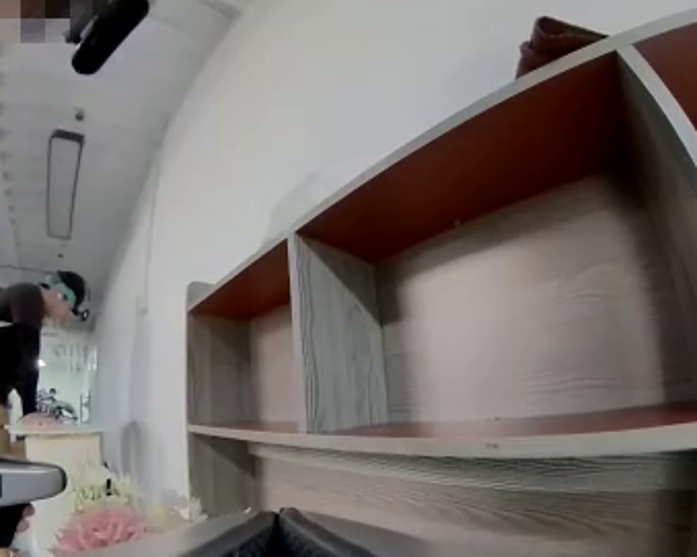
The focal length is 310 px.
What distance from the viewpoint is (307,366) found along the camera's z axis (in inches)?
11.33

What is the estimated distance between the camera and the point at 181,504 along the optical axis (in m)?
0.166

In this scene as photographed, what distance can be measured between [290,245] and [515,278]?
0.231m

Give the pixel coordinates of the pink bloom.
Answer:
[101, 529]

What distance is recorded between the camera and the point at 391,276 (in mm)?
410

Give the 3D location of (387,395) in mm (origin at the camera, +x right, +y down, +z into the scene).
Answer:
(52, 140, 366)

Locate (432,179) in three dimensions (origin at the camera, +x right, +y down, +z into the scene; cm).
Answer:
(7.6, -8.9, 28.7)

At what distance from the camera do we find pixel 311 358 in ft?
0.971

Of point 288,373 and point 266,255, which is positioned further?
point 288,373

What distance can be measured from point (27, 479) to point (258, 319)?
48.1cm

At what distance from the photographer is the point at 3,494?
0.308 feet

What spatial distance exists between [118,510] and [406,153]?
12.90 inches

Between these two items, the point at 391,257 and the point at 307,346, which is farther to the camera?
the point at 391,257

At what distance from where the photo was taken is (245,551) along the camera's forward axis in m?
0.066

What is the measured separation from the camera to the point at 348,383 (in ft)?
1.063

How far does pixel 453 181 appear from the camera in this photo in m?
0.292

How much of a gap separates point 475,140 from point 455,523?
35.5 centimetres

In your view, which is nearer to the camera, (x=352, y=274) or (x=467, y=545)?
(x=467, y=545)
